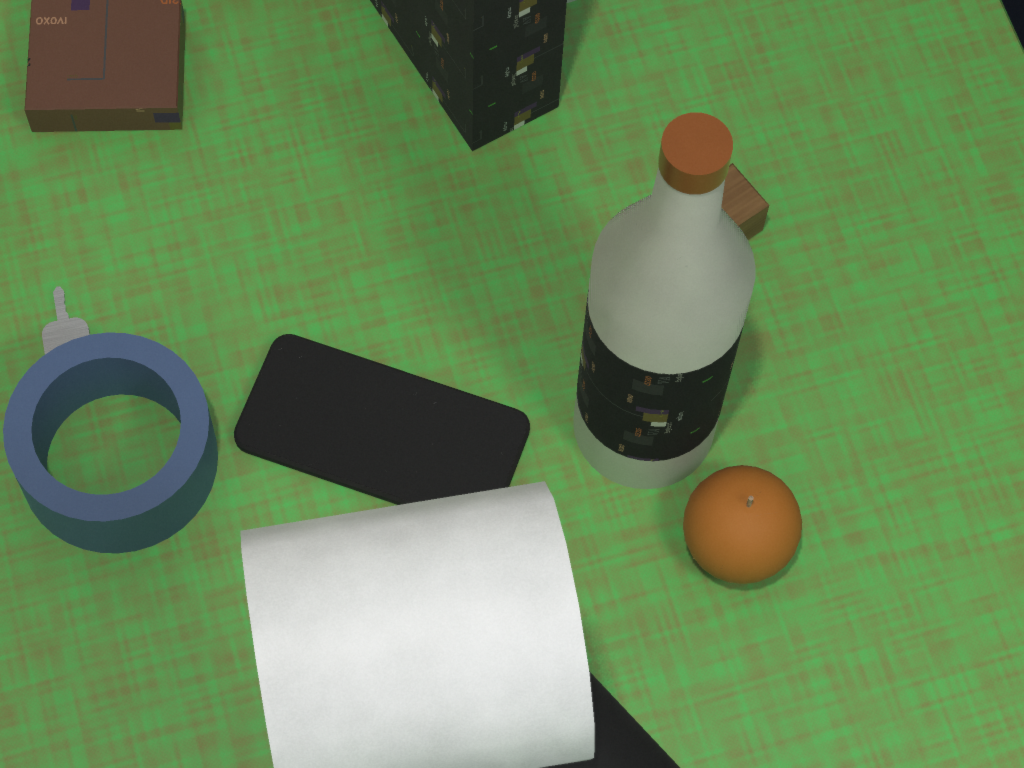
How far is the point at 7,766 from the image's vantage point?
3.768 ft

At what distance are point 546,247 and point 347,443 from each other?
0.531 ft

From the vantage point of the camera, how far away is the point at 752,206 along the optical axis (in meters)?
1.249

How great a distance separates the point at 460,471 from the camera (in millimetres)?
1209

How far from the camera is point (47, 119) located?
1.282 m

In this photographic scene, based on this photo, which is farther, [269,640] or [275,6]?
[275,6]

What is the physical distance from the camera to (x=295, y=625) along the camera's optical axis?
2.644 feet

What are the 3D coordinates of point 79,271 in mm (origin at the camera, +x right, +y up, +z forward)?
(-238, 62, 1260)

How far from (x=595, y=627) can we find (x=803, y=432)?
0.518 feet

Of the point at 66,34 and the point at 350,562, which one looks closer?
the point at 350,562

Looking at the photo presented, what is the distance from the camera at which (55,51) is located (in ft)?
4.222

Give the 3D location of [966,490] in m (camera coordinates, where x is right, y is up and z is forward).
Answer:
(0.242, -0.057, 1.219)

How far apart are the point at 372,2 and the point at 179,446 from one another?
1.031ft

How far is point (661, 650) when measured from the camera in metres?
1.180

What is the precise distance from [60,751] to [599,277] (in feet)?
1.209

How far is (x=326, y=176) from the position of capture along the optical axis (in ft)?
4.224

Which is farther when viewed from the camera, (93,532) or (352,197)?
(352,197)
